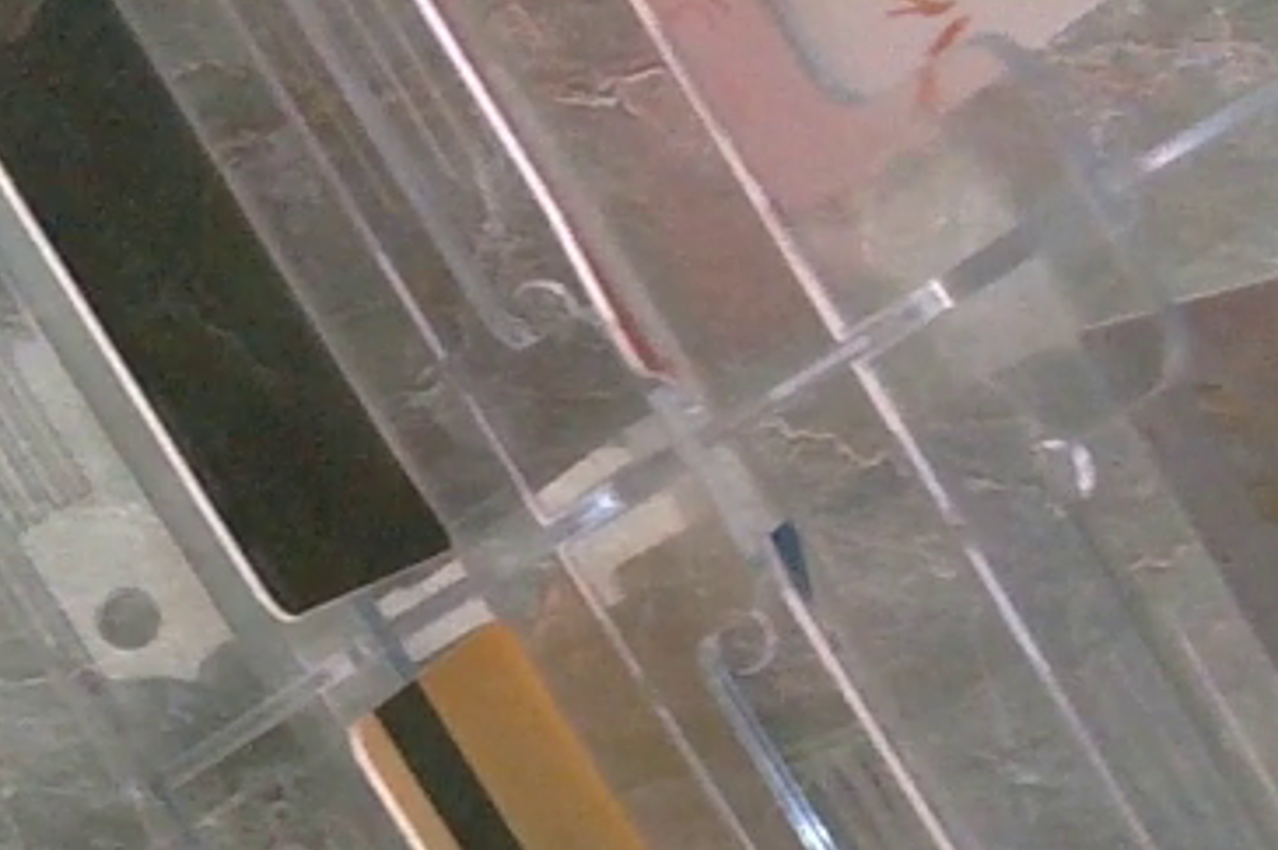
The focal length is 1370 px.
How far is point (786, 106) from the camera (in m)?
0.19
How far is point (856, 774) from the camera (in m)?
0.18
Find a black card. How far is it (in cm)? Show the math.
Position in the image: (131, 180)
Endpoints: (38, 218), (187, 126)
Size in pixels = √((187 − 38)² + (218 − 126)²) = 175 px
True size ≈ 2.2 cm
Distance from the camera = focal length × true size / size in pixels = 1370 × 2.2 / 175 = 17.2 cm
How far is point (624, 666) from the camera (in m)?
0.18
